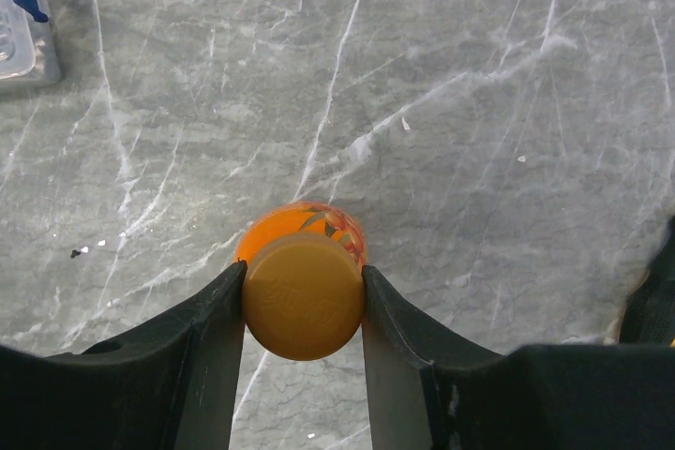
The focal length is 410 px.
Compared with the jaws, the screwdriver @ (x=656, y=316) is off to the right.
